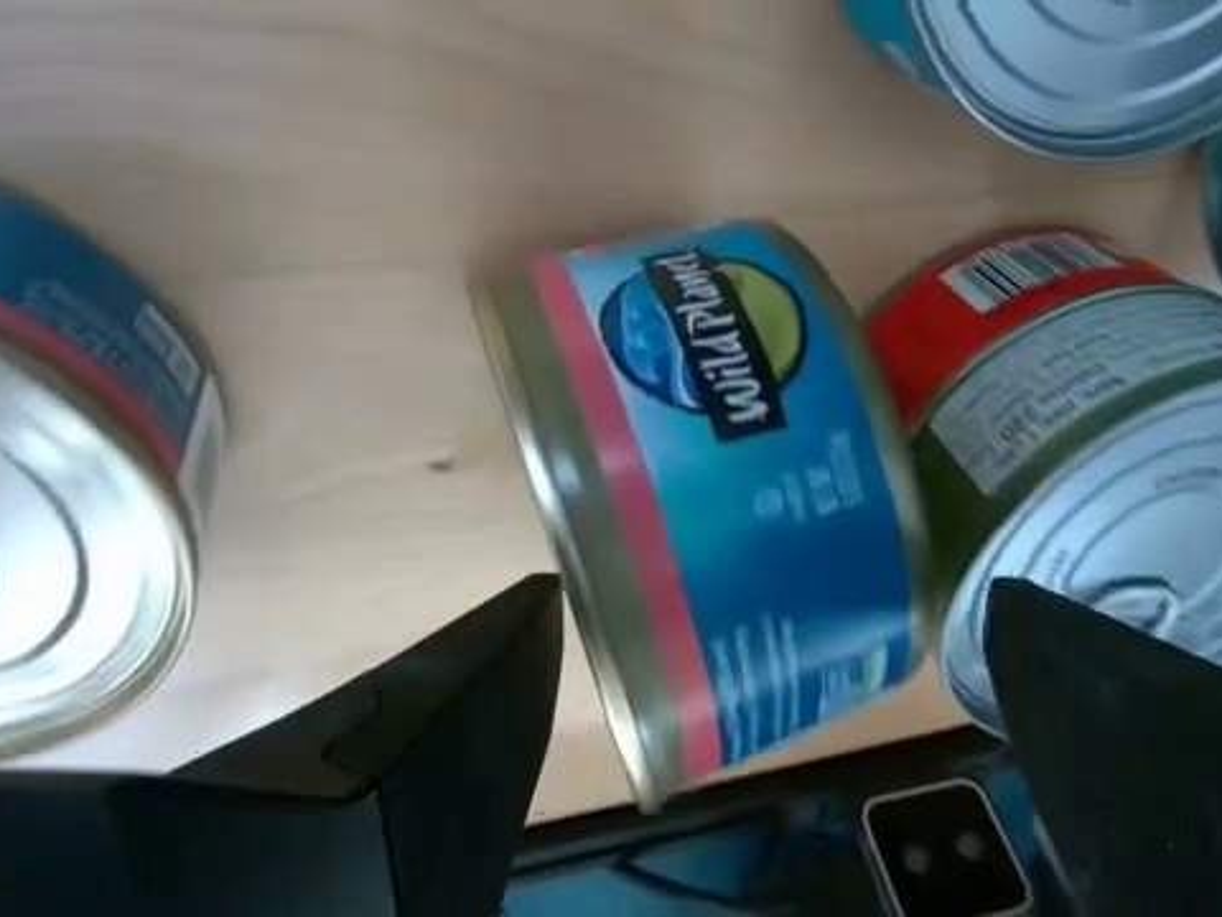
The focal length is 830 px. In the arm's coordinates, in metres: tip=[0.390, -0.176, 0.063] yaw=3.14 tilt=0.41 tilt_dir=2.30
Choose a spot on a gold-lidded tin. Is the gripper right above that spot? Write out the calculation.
Gold-lidded tin: pixel (714, 447)
Spot straight below the gripper: (750, 609)
Error right in the picture: about -0.004 m
Error up in the picture: about 0.025 m
Picture right, in the arm's axes = (cos(yaw), sin(yaw)) = (cos(3.14), sin(3.14)) = (-1.000, 0.002)
Picture up, in the arm's axes = (-sin(yaw), cos(yaw)) = (-0.002, -1.000)
Move = error right * picture right + error up * picture up = -0.004 * (-1.000, 0.002) + 0.025 * (-0.002, -1.000) = (0.004, -0.025) m
Target = tip + move = (0.390, -0.176) + (0.004, -0.025) = (0.394, -0.201) m
Length of the move = sqrt(0.004^2 + (-0.025)^2) = 0.025 m
Lined up (within 0.02 m)? 0.025 >= 0.02, so no
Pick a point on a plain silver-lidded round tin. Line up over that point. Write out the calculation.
Plain silver-lidded round tin: pixel (1101, 80)
Spot straight below the gripper: (750, 609)
Error right in the picture: about 0.068 m
Error up in the picture: about 0.053 m
Picture right, in the arm's axes = (cos(yaw), sin(yaw)) = (cos(3.14), sin(3.14)) = (-1.000, 0.002)
Picture up, in the arm's axes = (-sin(yaw), cos(yaw)) = (-0.002, -1.000)
Move = error right * picture right + error up * picture up = 0.068 * (-1.000, 0.002) + 0.053 * (-0.002, -1.000) = (-0.068, -0.053) m
Target = tip + move = (0.390, -0.176) + (-0.068, -0.053) = (0.322, -0.229) m
Length of the move = sqrt((-0.068)^2 + (-0.053)^2) = 0.086 m
Already lined up (within 0.02 m)? 0.086 >= 0.02, so no
